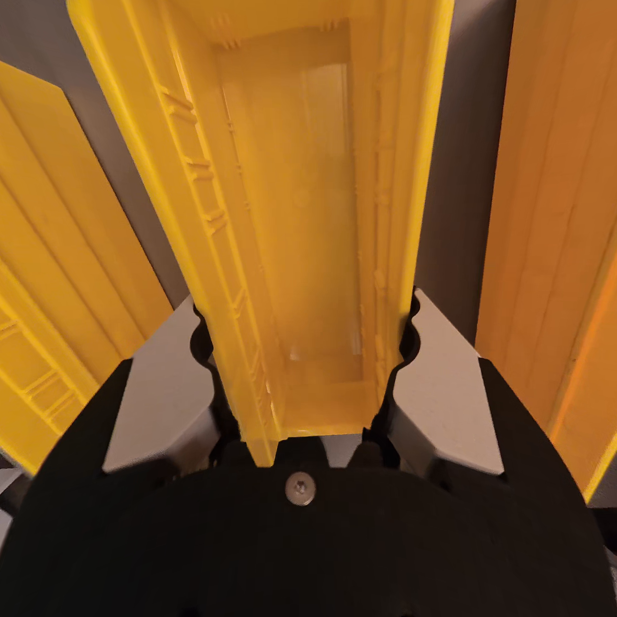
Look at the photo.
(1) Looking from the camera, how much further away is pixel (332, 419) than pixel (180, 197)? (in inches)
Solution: 4.8
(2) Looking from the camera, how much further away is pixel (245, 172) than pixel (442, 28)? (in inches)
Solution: 4.0
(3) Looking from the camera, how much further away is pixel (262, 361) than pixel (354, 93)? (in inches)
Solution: 1.6
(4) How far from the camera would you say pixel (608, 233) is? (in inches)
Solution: 3.9
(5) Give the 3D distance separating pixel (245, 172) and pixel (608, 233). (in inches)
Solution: 7.3
